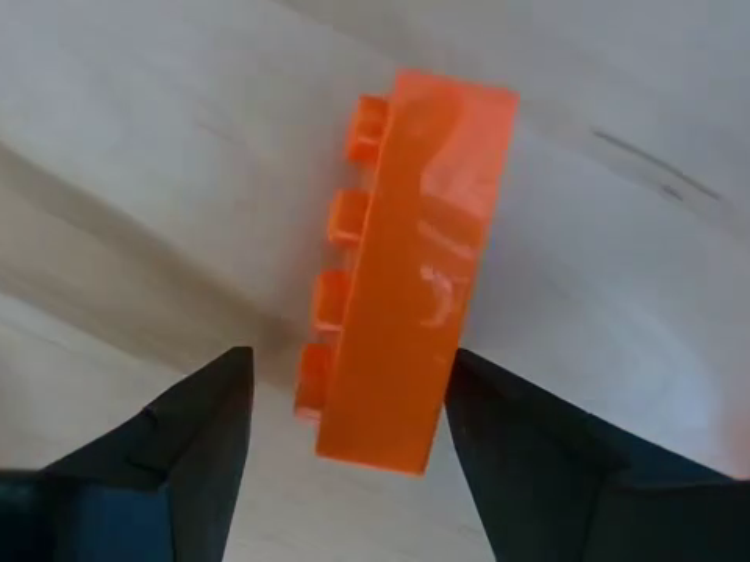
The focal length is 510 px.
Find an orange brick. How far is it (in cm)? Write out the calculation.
Location: (410, 273)
Edge pixels: (355, 460), (442, 78)
Size in pixels = sqrt((442 - 355)^2 + (460 - 78)^2) = 392 px
Real size: about 6.6 cm
Depth = focal length * real size / size in pixels = 510 * 6.6 / 392 = 8.6 cm
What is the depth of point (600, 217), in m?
0.114
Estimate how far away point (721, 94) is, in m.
0.111
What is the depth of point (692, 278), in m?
0.116
